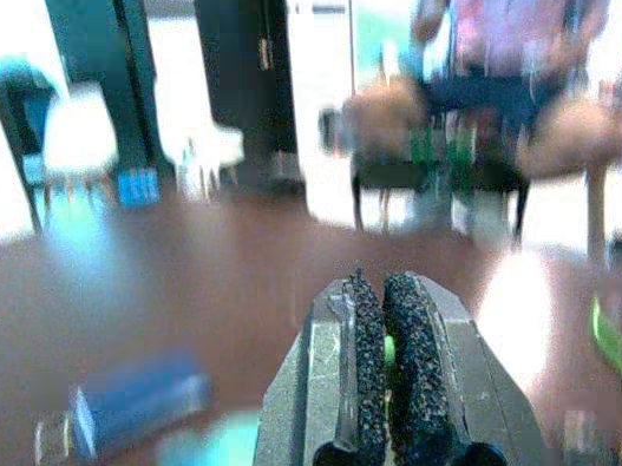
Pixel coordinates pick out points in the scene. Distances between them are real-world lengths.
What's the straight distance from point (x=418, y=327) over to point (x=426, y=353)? 0.3 in
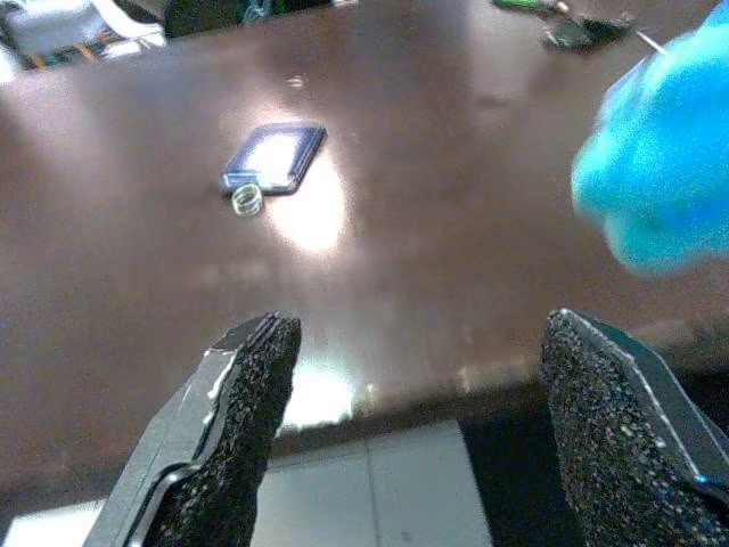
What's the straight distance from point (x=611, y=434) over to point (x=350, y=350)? 7.5 in
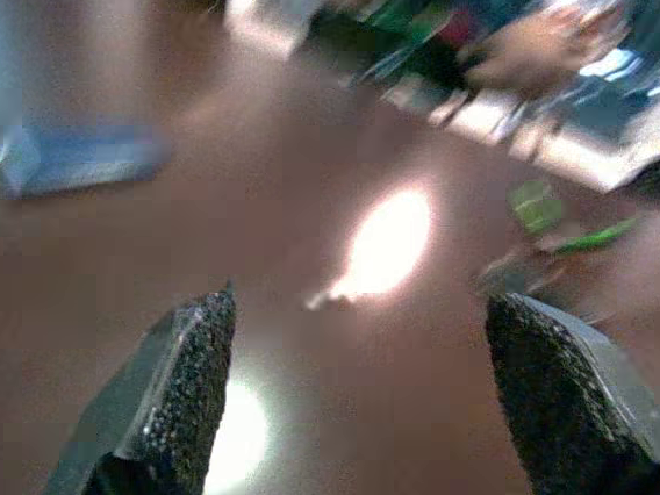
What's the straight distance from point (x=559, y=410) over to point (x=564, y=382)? 0.2 in
